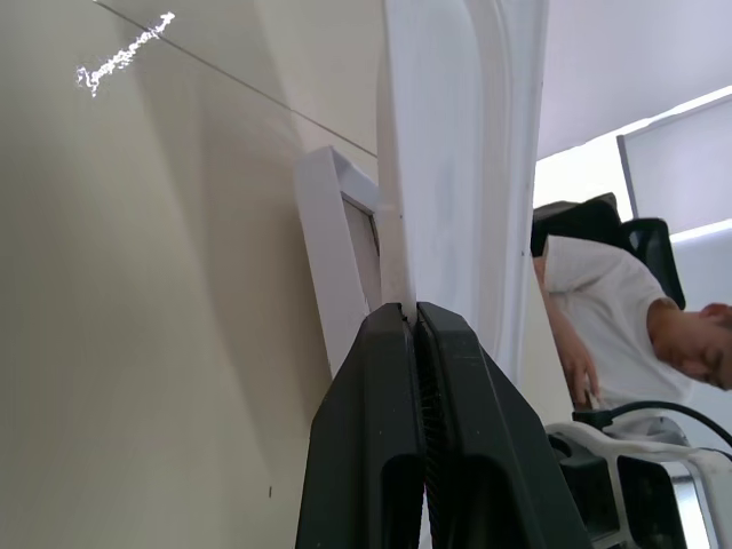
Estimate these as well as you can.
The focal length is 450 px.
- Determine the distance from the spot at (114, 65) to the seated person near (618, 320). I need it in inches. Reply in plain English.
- The distance separating the spot at (114, 65) and the seated person near (618, 320) is roughly 45.3 inches.
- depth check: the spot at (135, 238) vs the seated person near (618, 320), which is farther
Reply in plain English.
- Of the spot at (135, 238) and the seated person near (618, 320), the more remote from the camera is the seated person near (618, 320).
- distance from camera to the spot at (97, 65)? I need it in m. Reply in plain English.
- The estimated depth of the spot at (97, 65) from the camera is 0.153 metres.
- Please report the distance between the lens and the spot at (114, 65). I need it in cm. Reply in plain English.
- The distance from the camera to the spot at (114, 65) is 16.0 centimetres.
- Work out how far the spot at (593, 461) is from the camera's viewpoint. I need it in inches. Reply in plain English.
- From the viewpoint of this photo, the spot at (593, 461) is 8.8 inches away.
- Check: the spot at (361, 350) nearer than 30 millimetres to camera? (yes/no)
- No
